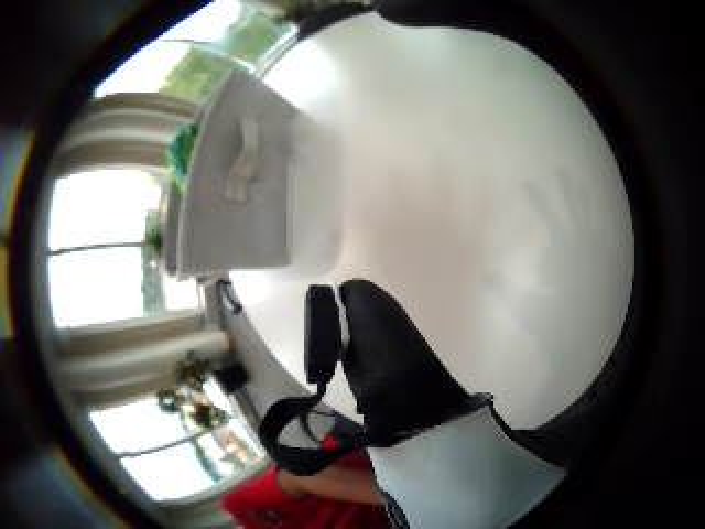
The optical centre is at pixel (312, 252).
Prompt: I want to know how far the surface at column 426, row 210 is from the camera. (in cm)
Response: approx. 16.8 cm

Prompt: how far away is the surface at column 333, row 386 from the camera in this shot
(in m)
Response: approx. 0.247 m

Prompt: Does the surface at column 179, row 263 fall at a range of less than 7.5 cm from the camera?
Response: no

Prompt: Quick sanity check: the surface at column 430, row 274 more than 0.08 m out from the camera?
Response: yes

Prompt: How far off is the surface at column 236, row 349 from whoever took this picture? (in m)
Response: approx. 1.970 m

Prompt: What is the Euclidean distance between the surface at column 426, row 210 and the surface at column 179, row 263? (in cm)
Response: approx. 30.0 cm

